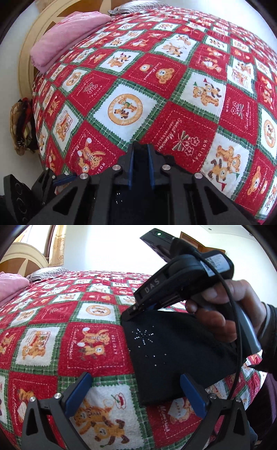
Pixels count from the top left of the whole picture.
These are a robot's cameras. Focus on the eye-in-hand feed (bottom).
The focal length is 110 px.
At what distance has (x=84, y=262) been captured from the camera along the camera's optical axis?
5.071 feet

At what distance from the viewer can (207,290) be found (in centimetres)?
7.9

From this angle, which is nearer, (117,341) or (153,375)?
(153,375)

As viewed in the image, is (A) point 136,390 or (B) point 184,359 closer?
(A) point 136,390

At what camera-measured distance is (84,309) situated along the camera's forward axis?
197mm

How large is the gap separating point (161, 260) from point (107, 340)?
2665 millimetres

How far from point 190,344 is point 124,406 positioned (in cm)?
13.7

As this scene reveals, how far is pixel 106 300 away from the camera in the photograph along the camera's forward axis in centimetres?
25.9

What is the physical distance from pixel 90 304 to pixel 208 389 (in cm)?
28.3

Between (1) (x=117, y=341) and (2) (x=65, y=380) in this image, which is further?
(1) (x=117, y=341)

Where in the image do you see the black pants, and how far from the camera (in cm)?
(173,360), 13.2 cm

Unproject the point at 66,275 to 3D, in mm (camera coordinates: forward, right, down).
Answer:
(636, -590, -585)

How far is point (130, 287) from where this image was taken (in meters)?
0.453

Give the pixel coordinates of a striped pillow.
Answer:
(48, 272)

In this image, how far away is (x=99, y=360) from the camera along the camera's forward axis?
12.0 centimetres

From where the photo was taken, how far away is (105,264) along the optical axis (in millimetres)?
1718

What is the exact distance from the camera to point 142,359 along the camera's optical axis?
127 mm

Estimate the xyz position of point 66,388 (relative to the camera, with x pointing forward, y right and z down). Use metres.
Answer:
(0.087, -0.073, 0.048)

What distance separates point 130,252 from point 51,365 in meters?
2.491
